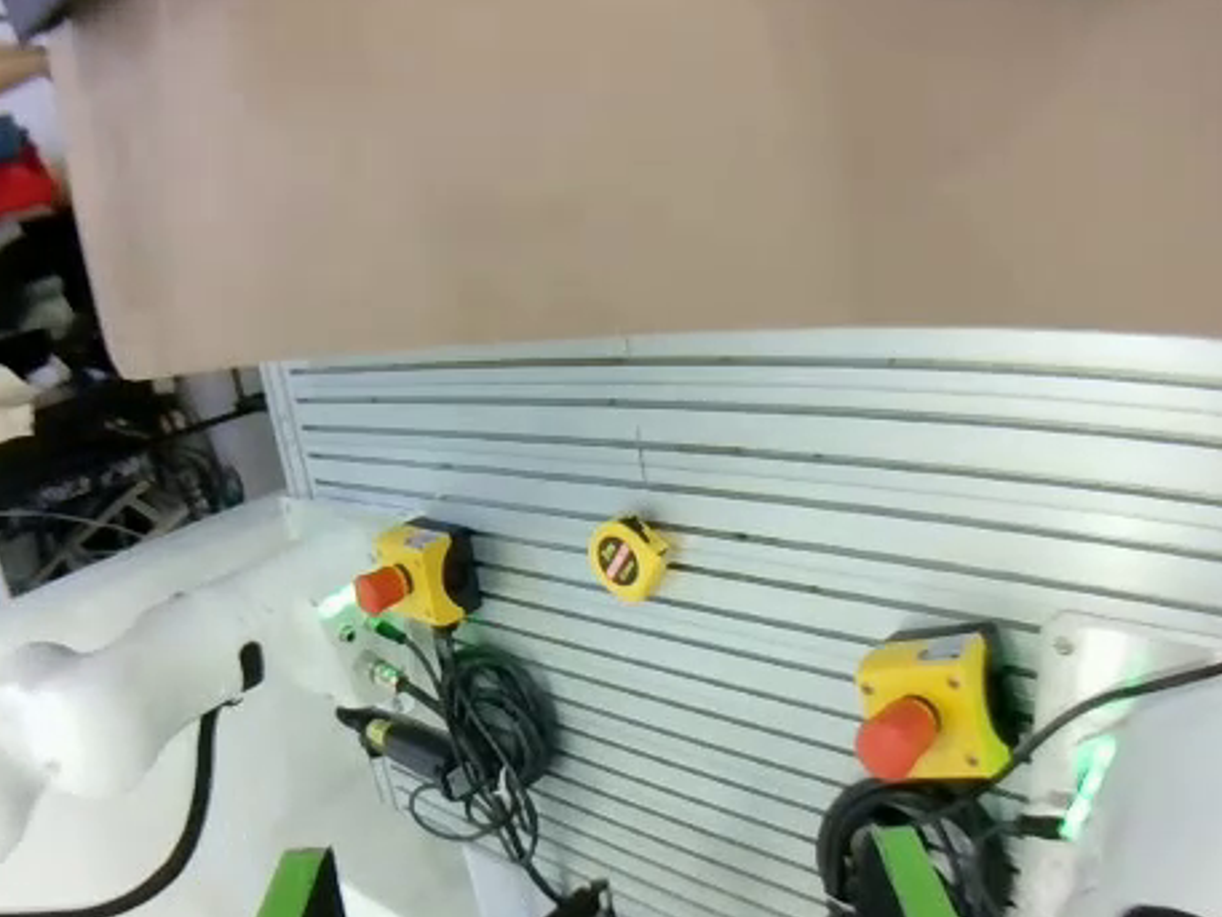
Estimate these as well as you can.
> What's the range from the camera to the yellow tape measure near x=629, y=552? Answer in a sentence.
The z-distance from the camera to the yellow tape measure near x=629, y=552 is 0.712 m.
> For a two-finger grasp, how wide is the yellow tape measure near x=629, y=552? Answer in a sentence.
A grasp on the yellow tape measure near x=629, y=552 requires a jaw opening of about 0.060 m.
